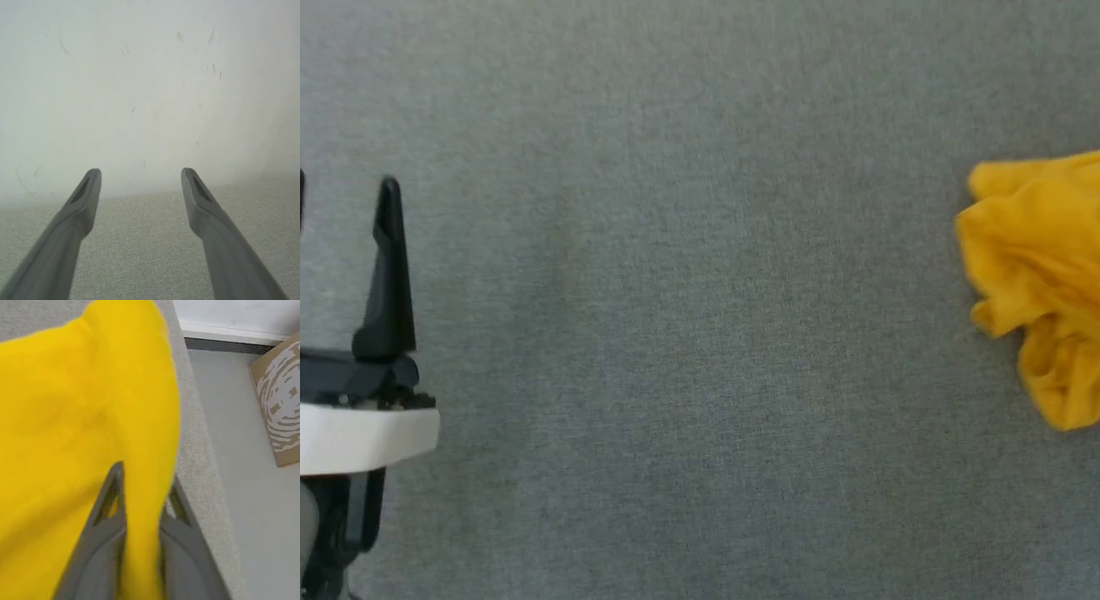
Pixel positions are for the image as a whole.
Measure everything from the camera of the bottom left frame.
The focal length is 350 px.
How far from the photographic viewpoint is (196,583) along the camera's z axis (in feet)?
0.212

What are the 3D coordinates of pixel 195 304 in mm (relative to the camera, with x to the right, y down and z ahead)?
(80, -258, 605)

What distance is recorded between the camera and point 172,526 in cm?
7.9

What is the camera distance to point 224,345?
2.415 ft

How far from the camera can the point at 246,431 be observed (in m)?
0.717

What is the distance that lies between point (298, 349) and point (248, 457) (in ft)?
0.746

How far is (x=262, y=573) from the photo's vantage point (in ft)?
2.084

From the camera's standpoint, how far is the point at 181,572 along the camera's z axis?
0.068m

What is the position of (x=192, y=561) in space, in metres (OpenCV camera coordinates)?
(0.008, 0.021, 0.070)

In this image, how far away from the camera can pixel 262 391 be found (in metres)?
0.748

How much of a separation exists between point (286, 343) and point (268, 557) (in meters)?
0.409

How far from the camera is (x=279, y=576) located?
64.7cm

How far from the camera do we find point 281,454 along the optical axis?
71.5 cm

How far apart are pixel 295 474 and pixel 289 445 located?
6.8 centimetres

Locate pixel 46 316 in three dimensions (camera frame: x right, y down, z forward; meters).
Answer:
(-0.068, -0.088, 0.223)
